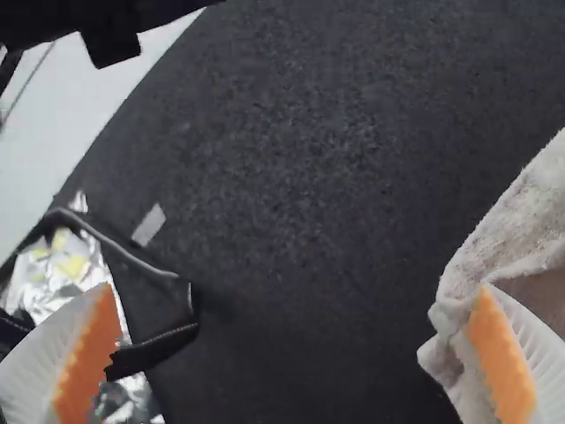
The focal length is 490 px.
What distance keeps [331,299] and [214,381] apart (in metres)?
0.09

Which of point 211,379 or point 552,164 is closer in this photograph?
point 552,164

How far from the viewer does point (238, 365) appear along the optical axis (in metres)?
0.25

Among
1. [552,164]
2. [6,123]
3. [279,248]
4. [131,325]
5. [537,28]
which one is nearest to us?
[552,164]

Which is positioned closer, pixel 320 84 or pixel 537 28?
pixel 537 28

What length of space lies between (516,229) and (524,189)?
14mm

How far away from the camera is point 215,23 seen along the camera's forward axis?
1.026 feet

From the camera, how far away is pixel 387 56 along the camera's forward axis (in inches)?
9.26

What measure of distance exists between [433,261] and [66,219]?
27.2 cm

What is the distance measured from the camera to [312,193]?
246 mm

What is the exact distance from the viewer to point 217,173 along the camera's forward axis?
28.2 centimetres

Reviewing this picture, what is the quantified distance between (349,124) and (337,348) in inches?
4.36

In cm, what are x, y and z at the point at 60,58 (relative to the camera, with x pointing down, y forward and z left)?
(-19.3, 48.2, 26.9)

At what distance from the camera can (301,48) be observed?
0.874 ft

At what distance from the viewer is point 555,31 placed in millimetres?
186

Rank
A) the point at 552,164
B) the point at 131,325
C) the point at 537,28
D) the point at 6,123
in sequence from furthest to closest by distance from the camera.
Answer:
the point at 6,123 > the point at 131,325 > the point at 537,28 > the point at 552,164

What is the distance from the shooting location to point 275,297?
24.6cm

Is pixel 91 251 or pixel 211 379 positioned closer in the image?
pixel 211 379

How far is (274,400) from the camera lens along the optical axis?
234 millimetres

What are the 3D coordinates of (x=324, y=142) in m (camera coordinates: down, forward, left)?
(-0.041, 0.247, -0.018)

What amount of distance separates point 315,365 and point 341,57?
0.528 feet

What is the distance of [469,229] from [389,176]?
4.7 centimetres

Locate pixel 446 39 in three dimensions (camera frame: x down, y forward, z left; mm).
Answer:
(-93, 218, -79)
